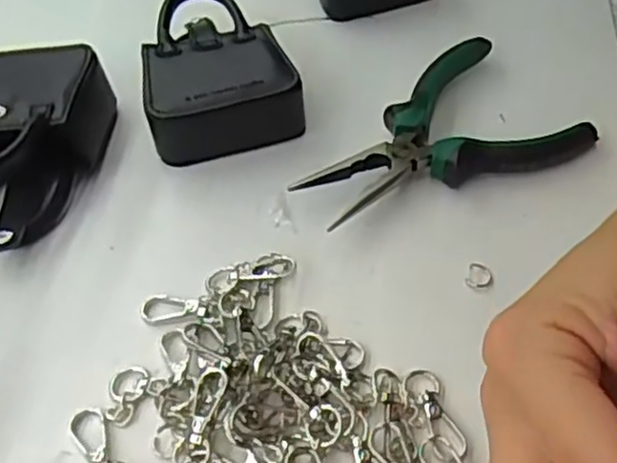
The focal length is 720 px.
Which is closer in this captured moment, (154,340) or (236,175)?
(154,340)

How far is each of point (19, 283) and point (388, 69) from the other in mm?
236

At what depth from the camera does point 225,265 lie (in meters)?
0.339

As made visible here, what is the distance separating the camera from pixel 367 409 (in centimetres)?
28.5

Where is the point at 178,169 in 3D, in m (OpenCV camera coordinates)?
(-0.064, -0.031, 0.377)

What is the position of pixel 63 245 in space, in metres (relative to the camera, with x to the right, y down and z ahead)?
(-0.110, 0.007, 0.350)

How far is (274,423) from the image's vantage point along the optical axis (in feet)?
0.926

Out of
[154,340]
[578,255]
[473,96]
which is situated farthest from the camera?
[473,96]

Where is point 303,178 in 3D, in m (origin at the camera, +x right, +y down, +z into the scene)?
(-0.001, -0.025, 0.350)

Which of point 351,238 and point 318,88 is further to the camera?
point 318,88

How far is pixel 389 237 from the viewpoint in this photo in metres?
0.339

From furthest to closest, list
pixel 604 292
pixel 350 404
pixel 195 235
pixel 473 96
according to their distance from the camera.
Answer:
1. pixel 473 96
2. pixel 195 235
3. pixel 350 404
4. pixel 604 292

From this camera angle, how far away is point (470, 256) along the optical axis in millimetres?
328

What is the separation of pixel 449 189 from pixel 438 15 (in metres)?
0.155

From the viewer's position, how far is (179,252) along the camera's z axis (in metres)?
0.346

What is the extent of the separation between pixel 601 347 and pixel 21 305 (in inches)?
9.91

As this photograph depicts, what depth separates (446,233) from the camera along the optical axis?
0.339 m

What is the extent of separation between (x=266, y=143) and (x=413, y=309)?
12.5 centimetres

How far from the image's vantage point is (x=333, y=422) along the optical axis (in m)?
0.279

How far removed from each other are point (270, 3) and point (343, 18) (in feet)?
0.255

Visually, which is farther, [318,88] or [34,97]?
[318,88]

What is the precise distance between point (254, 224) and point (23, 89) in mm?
125

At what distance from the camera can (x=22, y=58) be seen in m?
0.379
